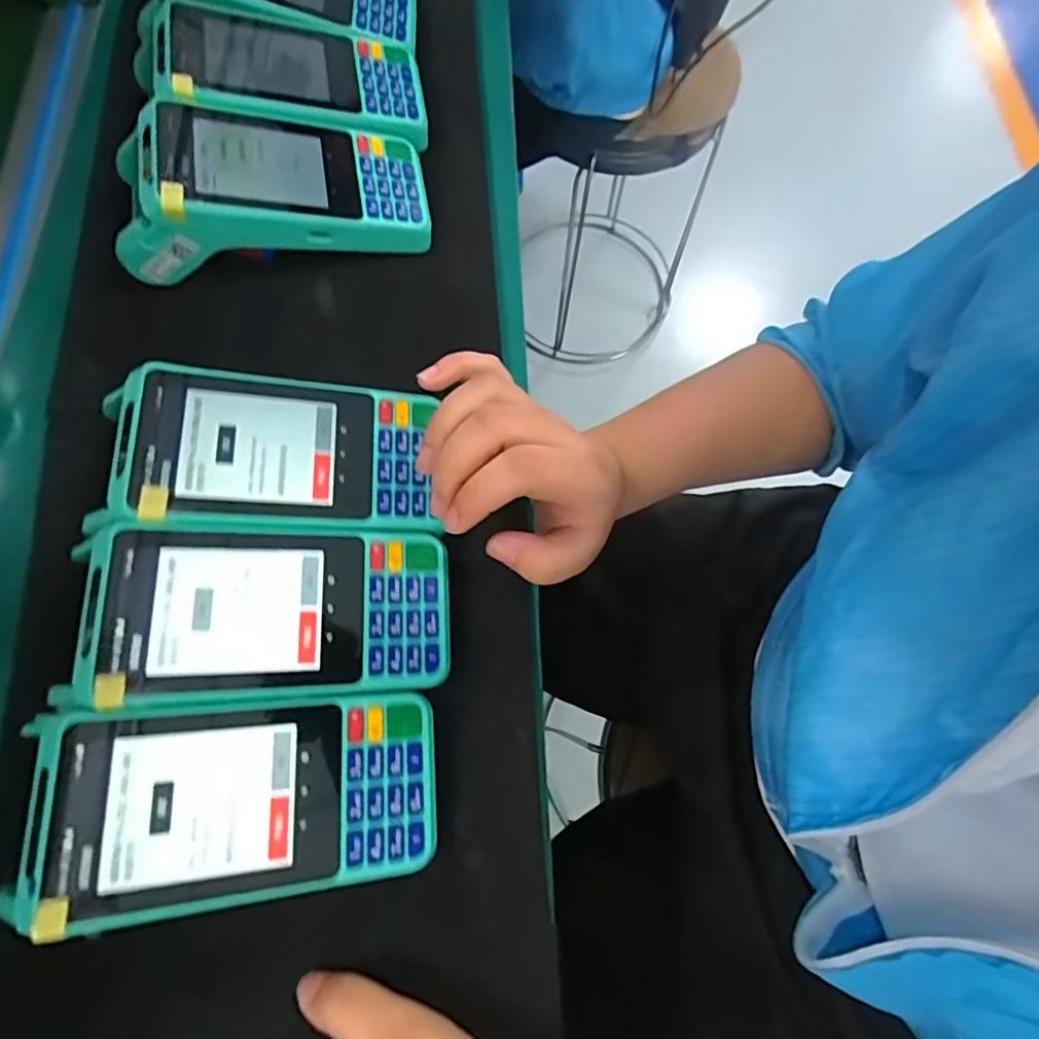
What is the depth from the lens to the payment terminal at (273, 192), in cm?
33.4
